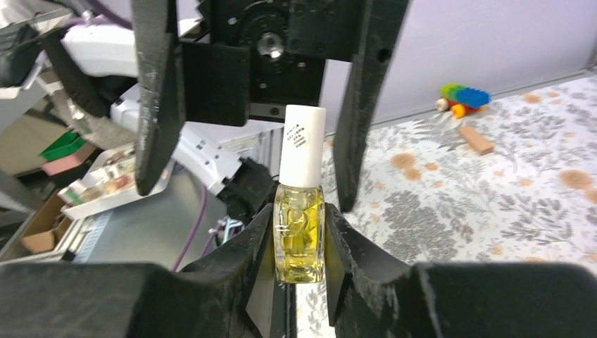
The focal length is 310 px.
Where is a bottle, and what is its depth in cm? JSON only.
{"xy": [299, 211], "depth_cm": 11.4}
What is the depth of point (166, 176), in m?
0.759
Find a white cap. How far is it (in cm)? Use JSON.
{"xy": [305, 117], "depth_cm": 10.9}
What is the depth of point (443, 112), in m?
0.673
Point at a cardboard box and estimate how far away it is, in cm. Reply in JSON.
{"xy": [40, 239], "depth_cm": 174.2}
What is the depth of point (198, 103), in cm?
19.2
